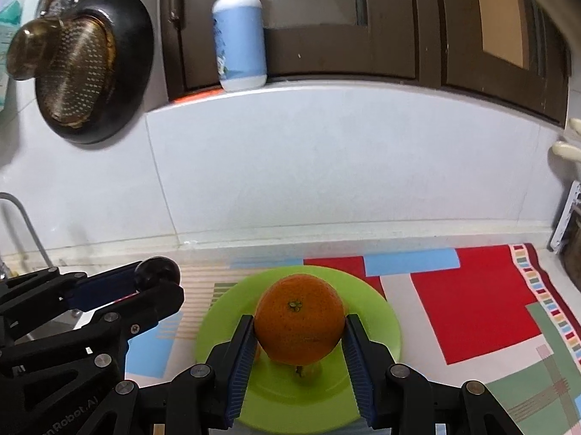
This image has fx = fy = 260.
<question>Is the orange's width under 3 in? (yes/no)</question>
<answer>yes</answer>
<question>Which is further into the scene, the orange or the soap bottle? Tell me briefly.</question>
<answer>The soap bottle is further away.</answer>
<question>I need the actual distance from the soap bottle located at <244, 32> to the orange located at <301, 312>, not the on-screen one. Tell me briefly.</question>
<answer>About 11.9 in.</answer>
